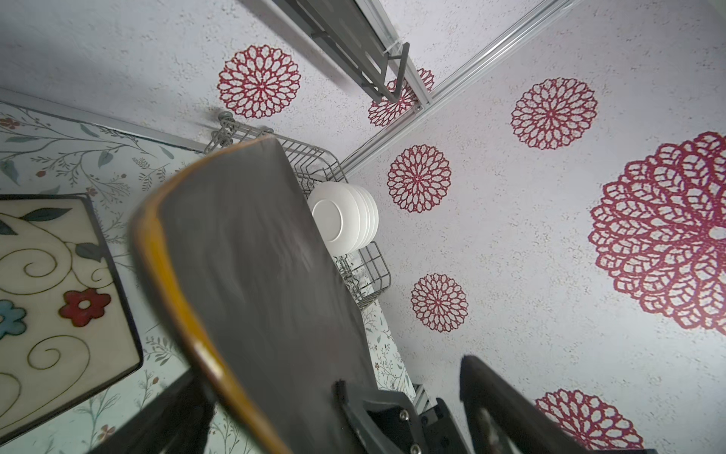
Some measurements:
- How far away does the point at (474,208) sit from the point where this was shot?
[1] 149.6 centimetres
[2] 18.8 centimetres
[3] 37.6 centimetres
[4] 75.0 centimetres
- 4
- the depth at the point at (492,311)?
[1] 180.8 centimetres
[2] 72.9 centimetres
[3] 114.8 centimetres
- 2
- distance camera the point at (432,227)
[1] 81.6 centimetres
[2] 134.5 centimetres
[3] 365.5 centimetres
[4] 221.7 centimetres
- 1
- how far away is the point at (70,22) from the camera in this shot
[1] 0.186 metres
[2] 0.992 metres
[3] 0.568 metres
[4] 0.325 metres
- 4
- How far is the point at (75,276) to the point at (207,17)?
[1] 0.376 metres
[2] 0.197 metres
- 1
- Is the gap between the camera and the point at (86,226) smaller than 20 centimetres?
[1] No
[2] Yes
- 1
